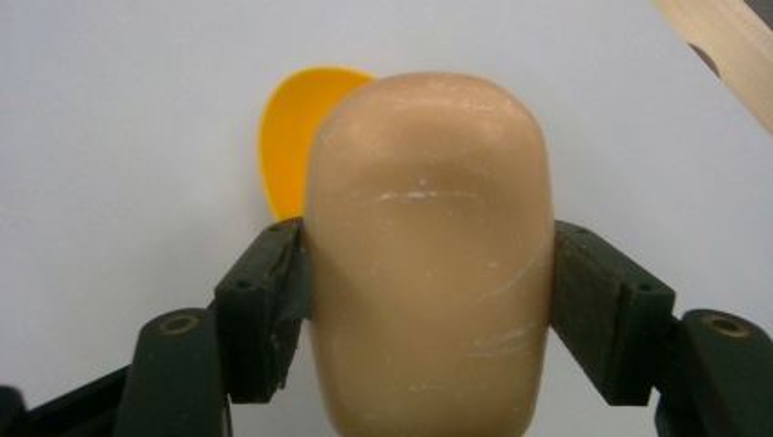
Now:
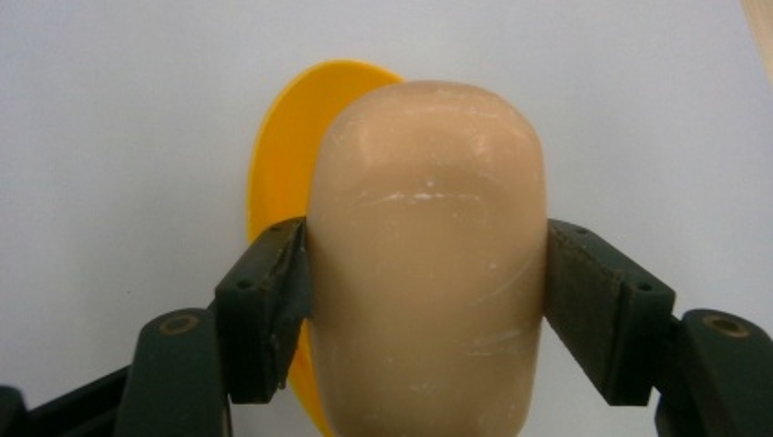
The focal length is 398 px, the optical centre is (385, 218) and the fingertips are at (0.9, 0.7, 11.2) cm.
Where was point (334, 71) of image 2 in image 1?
[317, 77]
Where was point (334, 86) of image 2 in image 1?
[318, 91]
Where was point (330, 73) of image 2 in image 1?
[313, 79]
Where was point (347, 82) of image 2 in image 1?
[331, 87]
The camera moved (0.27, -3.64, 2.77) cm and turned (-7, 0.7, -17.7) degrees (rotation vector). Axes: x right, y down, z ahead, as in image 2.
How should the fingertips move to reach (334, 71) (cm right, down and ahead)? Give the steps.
Match in image 1: (317, 77)
Lens distortion: small
Without the rotation = (317, 77) rotated by (7, -0.7, 17.7) degrees = (365, 4)
Disparity in y = 4 - 71 = -67 px
Pixels from centre = 4 - 218 = -214 px
Depth = (focal length * move down - pixels from centre * move ahead) / disparity = (398 * (-3.64) - (-214) * 2.77) / (-67) = (-1448.72 - (-592.78)) / (-67) = -855.94 / (-67) = 12.8 cm
Right of the camera = (x - centre x) * depth / focal length = (334 - 385) * 12.8 / 398 = -1.6 cm
Down from the camera = (y - centre y) * depth / focal length = (71 - 218) * 12.8 / 398 = -4.7 cm
From the fingertips = (right, down, depth) - fingertips = (-1.6, -4.7, 12.8) - (0.9, 0.7, 11.2) = (-2.5, -5.4, 1.6) cm
Would closing now pinch that exact spot? no
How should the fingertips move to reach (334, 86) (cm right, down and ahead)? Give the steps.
Match in image 1: (318, 91)
Lens distortion: small
Without the rotation = (318, 91) rotated by (7, -0.7, 17.7) degrees = (361, 19)
Disparity in y = 19 - 86 = -67 px
Pixels from centre = 19 - 218 = -199 px
Depth = (focal length * move down - pixels from centre * move ahead) / disparity = (398 * (-3.64) - (-199) * 2.77) / (-67) = (-1448.72 - (-551.23)) / (-67) = -897.49 / (-67) = 13.4 cm
Right of the camera = (x - centre x) * depth / focal length = (334 - 385) * 13.4 / 398 = -1.7 cm
Down from the camera = (y - centre y) * depth / focal length = (86 - 218) * 13.4 / 398 = -4.4 cm
From the fingertips = (right, down, depth) - fingertips = (-1.7, -4.4, 13.4) - (0.9, 0.7, 11.2) = (-2.6, -5.1, 2.2) cm
Would closing now pinch that exact spot? no
